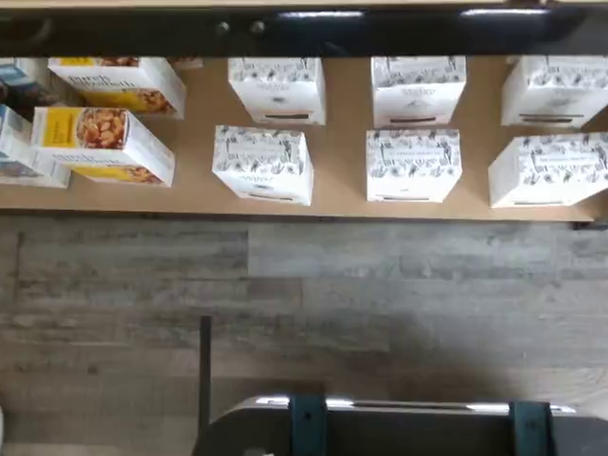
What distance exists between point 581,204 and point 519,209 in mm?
94

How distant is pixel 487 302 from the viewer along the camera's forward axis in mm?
970

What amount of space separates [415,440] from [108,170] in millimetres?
590

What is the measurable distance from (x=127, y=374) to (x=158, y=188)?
33.1cm

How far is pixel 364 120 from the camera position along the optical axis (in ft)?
3.188

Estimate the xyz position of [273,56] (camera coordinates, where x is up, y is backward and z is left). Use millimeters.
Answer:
(108, -365, 19)

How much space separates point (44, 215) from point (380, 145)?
66.3cm

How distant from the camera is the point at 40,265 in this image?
106.6cm

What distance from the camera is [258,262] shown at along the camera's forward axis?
1.024 metres

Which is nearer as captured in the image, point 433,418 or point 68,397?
point 433,418

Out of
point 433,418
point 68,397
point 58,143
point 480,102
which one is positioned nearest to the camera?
point 433,418

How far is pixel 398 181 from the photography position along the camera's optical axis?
0.780 meters

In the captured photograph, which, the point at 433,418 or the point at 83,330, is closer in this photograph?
the point at 433,418

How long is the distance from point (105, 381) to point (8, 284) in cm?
25.9

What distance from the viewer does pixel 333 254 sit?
1.012 metres

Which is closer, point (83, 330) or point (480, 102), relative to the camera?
point (480, 102)

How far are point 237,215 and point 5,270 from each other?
0.439 meters

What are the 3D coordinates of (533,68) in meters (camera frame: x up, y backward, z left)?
(0.213, -0.779, -0.307)

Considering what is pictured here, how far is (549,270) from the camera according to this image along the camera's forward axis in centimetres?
96.8

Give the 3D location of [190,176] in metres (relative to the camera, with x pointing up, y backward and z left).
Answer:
(0.087, -0.989, 0.194)

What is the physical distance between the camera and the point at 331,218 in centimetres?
102.1

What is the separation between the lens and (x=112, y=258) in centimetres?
105.4

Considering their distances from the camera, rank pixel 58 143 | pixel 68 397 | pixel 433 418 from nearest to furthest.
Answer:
pixel 433 418 < pixel 58 143 < pixel 68 397
